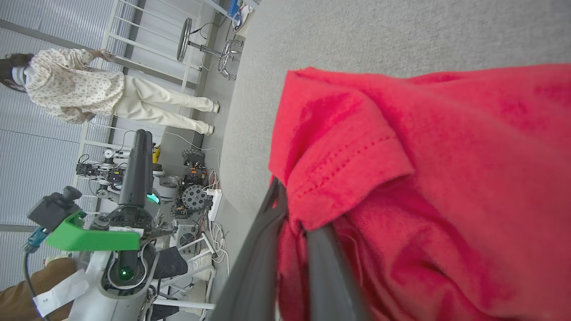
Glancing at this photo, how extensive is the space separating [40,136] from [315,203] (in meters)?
3.41

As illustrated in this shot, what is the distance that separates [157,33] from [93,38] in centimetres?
68.0

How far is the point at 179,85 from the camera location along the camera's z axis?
9.236 feet

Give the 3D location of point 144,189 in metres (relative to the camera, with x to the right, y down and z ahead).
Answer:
(-0.161, 0.034, 0.248)

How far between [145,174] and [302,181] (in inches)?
9.29

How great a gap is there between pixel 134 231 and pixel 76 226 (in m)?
0.05

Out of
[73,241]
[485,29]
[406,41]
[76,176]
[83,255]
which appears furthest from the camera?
[76,176]

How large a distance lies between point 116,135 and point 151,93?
111.4 cm

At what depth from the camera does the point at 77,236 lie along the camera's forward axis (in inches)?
8.05

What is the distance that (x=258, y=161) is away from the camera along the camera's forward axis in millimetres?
351

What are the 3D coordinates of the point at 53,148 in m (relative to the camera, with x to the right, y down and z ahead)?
(-2.513, -0.122, 2.260)

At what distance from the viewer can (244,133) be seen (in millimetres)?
417

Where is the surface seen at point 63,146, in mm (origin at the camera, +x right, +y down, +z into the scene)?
(-2452, -143, 2316)

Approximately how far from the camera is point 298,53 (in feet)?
0.94

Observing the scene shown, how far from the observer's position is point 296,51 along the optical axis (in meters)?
0.29

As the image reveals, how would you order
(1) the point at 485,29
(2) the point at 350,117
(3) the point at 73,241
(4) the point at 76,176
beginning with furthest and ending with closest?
(4) the point at 76,176
(3) the point at 73,241
(1) the point at 485,29
(2) the point at 350,117

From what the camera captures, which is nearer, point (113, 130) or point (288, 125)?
point (288, 125)

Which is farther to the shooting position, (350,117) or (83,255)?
(83,255)

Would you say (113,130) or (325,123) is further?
(113,130)

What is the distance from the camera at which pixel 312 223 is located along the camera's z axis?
76mm

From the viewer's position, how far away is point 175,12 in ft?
9.02

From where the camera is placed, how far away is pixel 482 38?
0.12m

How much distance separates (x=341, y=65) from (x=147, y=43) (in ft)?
10.64
